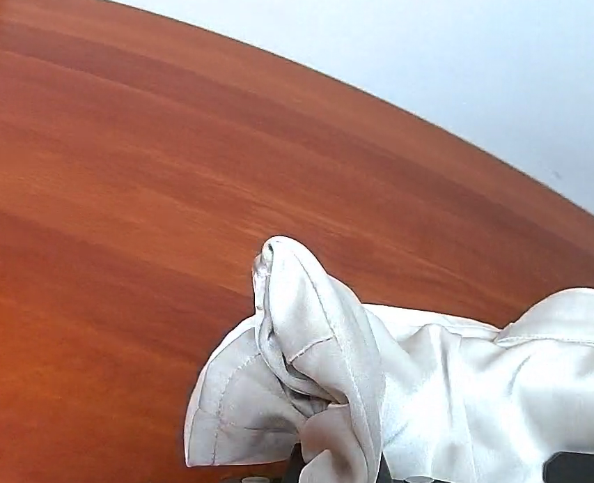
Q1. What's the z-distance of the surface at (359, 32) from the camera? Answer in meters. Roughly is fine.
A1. ~0.55 m.

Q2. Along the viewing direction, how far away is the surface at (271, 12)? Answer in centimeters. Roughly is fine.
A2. ~55 cm.

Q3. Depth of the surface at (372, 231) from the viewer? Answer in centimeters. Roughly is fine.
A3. ~41 cm.

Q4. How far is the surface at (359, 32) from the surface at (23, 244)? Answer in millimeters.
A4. ~413 mm.

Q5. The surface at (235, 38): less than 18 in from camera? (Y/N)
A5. N.

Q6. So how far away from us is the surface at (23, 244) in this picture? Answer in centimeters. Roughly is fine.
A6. ~30 cm.

